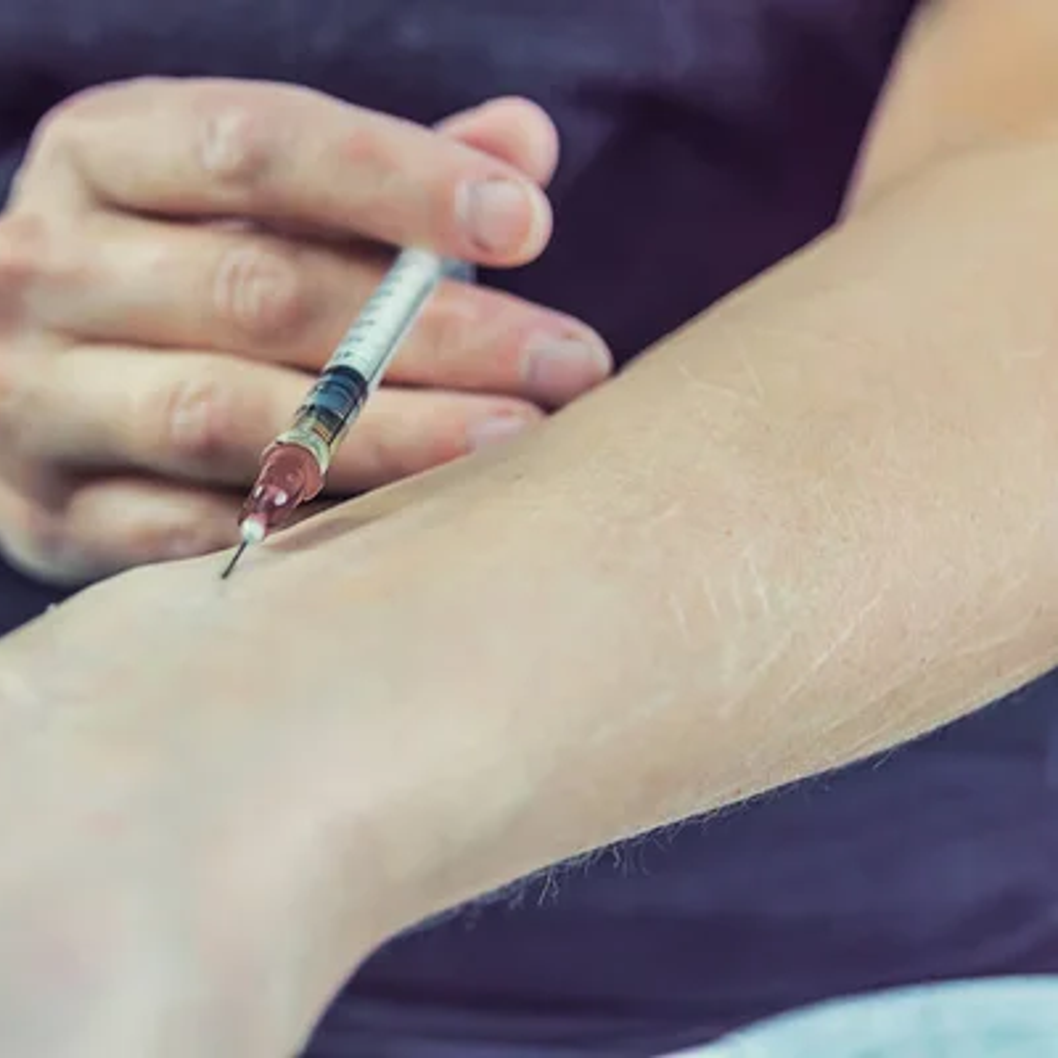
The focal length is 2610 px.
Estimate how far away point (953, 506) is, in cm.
33.5
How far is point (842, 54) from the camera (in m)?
0.405
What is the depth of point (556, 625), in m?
0.307
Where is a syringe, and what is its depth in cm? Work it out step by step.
Location: (339, 395)
Edges: (220, 577), (432, 255)
Apparent size = √((432 − 220)² + (577 − 255)²) = 386 px
True size ≈ 5.2 cm
Depth = focal length × true size ÷ apparent size = 2610 × 5.2 ÷ 386 = 35.2 cm
